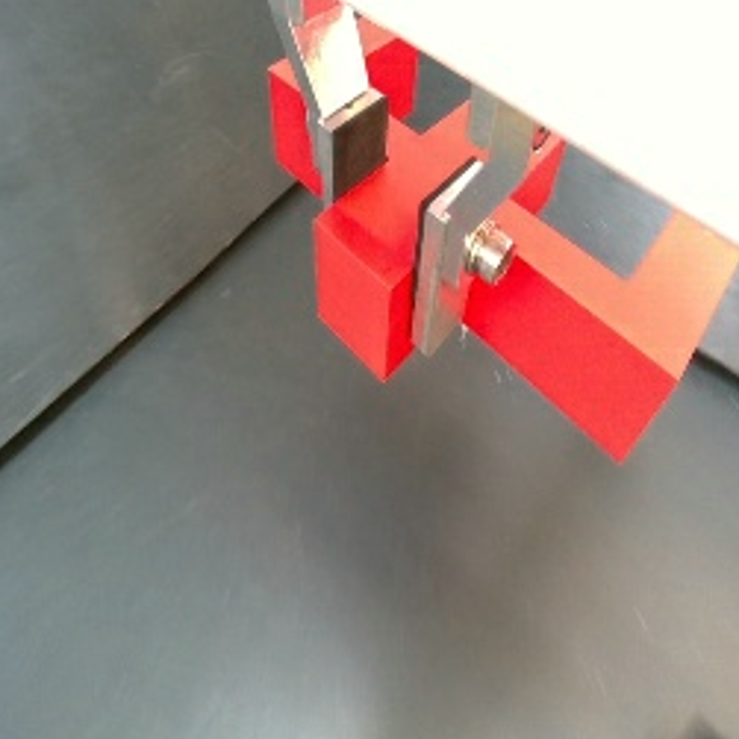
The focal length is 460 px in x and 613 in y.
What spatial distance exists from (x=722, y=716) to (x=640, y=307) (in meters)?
0.128

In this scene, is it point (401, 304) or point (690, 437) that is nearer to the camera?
point (401, 304)

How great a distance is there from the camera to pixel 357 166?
147 mm

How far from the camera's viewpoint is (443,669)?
7.00 inches

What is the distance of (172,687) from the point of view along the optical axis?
17.6 centimetres

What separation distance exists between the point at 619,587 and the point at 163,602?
19.1cm

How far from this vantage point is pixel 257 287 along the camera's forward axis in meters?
0.279

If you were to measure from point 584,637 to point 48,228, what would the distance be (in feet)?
0.939

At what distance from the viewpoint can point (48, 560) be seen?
20.0 centimetres

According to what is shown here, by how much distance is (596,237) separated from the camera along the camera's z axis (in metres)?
0.263

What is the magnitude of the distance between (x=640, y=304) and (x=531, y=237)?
0.110 ft

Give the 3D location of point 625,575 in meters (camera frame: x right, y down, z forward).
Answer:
(0.108, 0.065, 0.194)

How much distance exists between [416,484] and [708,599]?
0.124 meters

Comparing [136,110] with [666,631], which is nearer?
[666,631]

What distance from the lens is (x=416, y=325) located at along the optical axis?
0.143 metres

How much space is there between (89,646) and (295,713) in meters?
0.088

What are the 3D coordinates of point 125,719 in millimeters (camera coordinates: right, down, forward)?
(-93, 100, 171)

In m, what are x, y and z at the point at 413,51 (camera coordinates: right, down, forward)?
(0.021, -0.114, 0.219)

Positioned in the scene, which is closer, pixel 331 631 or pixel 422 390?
pixel 331 631

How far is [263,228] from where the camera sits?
0.999 feet

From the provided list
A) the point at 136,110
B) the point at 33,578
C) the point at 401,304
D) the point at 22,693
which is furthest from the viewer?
the point at 136,110

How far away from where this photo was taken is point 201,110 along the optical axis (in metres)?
0.276

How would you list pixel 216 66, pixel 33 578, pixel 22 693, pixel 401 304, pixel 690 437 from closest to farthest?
pixel 401 304 < pixel 22 693 < pixel 33 578 < pixel 690 437 < pixel 216 66
